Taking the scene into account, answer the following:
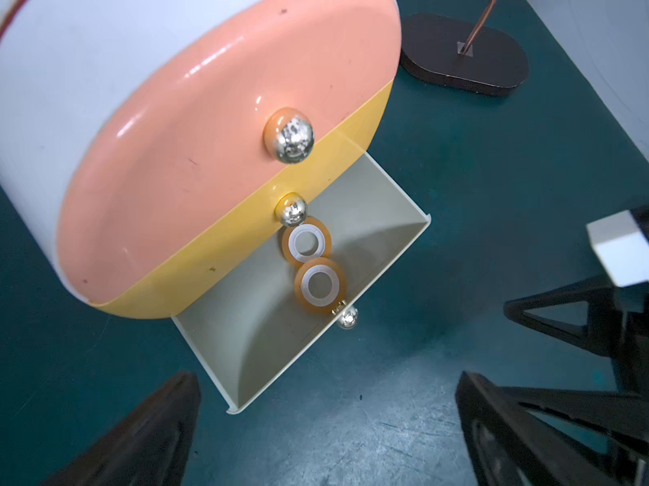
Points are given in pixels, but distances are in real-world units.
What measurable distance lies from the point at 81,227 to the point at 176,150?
0.04 m

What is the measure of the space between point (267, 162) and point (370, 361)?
23.8 cm

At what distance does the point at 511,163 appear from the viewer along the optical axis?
0.38 metres

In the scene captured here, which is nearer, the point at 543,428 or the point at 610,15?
the point at 543,428

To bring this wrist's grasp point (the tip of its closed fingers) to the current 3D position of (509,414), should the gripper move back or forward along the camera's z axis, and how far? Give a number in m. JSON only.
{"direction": "back", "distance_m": 0.022}

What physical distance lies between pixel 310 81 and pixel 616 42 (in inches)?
24.36

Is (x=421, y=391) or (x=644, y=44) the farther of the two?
(x=644, y=44)

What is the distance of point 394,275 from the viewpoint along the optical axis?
0.32m

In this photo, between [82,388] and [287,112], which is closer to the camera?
[287,112]

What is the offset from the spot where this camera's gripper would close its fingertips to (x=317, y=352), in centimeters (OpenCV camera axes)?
(-0.9, 6.0, 19.6)

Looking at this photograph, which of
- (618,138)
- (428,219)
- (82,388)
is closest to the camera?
(428,219)

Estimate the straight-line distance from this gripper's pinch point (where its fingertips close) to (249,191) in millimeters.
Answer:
94

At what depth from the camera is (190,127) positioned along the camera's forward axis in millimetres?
91

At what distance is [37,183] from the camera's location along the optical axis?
88mm

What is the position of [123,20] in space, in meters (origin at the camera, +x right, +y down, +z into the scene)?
(-0.060, -0.063, 0.081)

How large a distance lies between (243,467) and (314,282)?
0.17 meters

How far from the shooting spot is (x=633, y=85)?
423mm

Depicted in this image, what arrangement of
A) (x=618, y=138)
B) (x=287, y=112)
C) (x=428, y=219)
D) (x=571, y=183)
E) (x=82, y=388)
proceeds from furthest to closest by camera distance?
(x=618, y=138), (x=571, y=183), (x=82, y=388), (x=428, y=219), (x=287, y=112)

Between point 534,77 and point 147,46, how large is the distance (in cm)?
56.1

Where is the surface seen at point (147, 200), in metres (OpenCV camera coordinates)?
(-0.064, -0.015, 0.100)

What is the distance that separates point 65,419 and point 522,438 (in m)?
0.36

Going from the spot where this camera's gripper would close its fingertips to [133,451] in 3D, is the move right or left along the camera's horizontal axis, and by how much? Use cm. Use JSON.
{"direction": "left", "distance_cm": 4.8}

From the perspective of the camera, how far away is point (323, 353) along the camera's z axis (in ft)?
0.96

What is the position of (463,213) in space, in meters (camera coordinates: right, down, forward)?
(0.183, -0.037, 0.352)

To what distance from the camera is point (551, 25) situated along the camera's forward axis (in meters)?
0.47

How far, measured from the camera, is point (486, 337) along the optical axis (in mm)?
313

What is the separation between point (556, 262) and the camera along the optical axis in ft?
1.14
